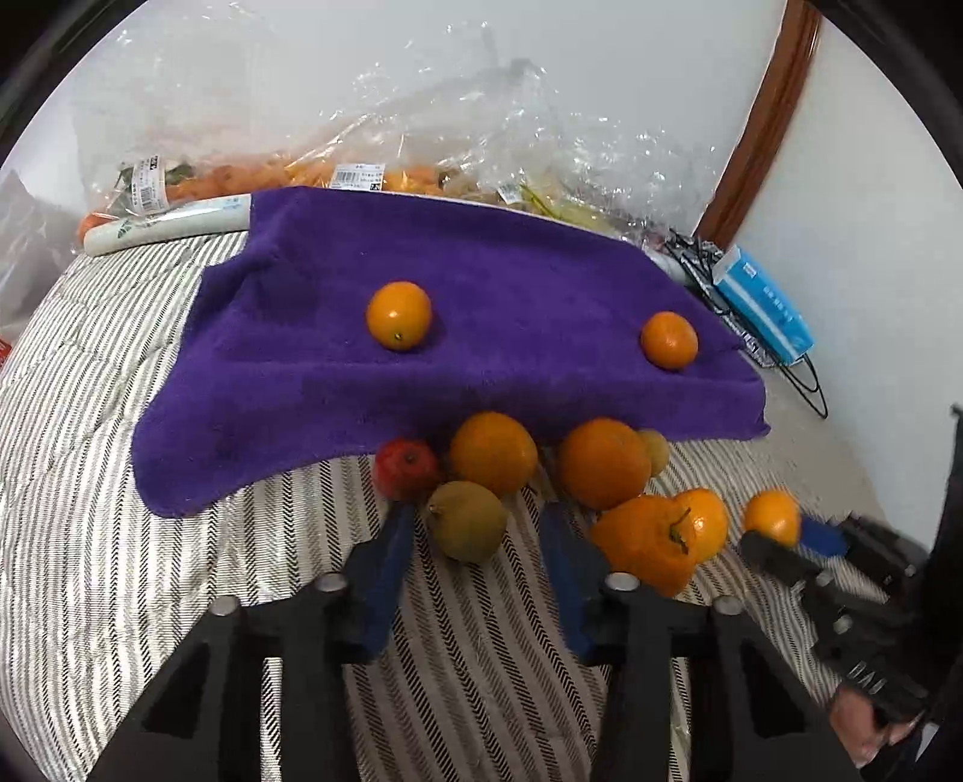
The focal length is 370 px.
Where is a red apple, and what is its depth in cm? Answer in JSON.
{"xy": [405, 468], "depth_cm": 12.6}
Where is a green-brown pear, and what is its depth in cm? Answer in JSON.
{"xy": [467, 521], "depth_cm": 11.4}
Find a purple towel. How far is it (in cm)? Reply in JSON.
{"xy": [482, 289], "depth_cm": 24.0}
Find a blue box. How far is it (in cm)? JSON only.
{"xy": [765, 304], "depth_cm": 33.6}
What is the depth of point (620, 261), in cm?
32.0
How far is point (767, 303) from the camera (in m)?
0.333
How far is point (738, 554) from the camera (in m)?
0.153
